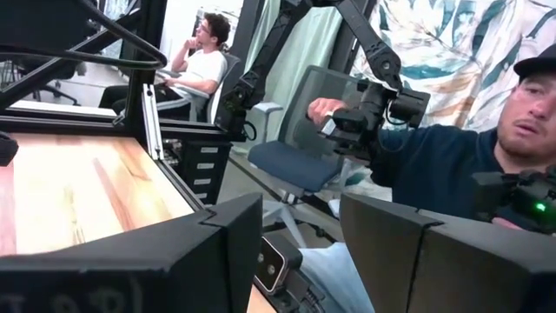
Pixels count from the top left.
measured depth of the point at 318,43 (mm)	2283
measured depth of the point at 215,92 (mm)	2204
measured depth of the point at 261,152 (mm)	1722
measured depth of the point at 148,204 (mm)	372
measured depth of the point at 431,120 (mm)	1796
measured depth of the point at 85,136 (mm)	504
